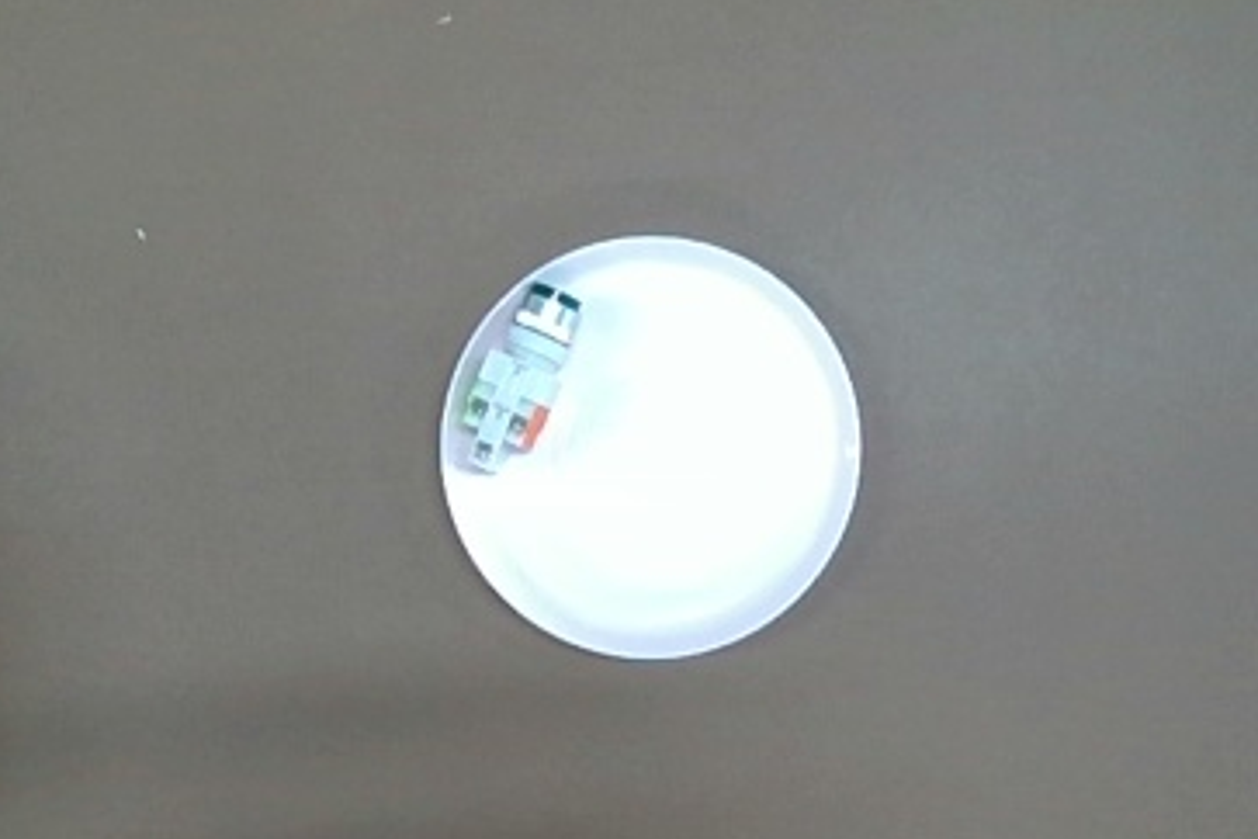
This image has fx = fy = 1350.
[request] How wide must the gripper open to fit around the plate? Reply in plain English.
[reply] I'd put it at 184 mm.
